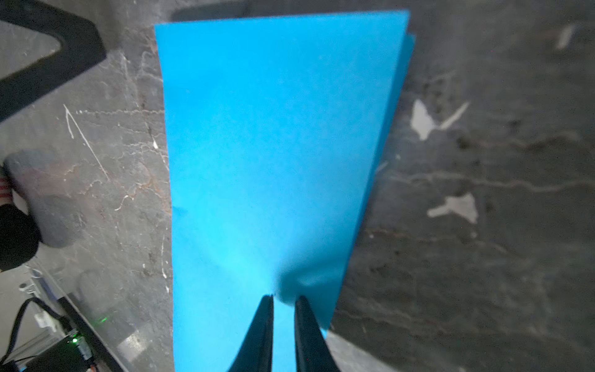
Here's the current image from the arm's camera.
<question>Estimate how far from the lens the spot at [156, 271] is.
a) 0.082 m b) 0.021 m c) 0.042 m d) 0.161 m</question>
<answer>d) 0.161 m</answer>
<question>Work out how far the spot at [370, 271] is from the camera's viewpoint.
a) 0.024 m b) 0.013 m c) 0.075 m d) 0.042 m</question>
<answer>c) 0.075 m</answer>
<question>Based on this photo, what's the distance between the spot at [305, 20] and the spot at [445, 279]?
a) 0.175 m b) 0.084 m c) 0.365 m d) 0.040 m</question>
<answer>b) 0.084 m</answer>
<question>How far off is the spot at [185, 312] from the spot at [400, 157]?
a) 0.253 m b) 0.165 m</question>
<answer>b) 0.165 m</answer>
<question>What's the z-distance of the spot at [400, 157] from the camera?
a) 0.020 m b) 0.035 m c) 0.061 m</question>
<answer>c) 0.061 m</answer>
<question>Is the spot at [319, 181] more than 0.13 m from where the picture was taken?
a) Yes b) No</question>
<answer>b) No</answer>
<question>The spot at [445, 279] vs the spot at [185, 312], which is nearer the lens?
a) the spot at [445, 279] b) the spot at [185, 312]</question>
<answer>a) the spot at [445, 279]</answer>
